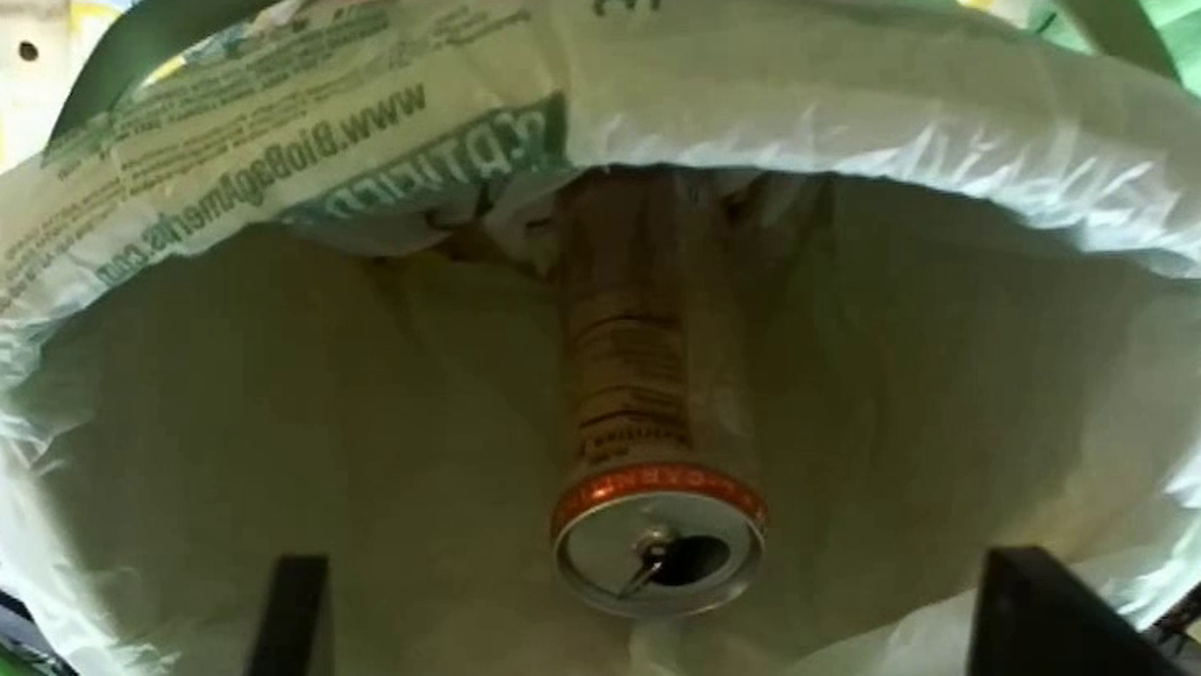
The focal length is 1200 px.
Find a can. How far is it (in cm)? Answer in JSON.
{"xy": [657, 516], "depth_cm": 29.4}
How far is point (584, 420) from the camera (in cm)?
30.6
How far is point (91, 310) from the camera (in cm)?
27.8
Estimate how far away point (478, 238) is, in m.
0.41
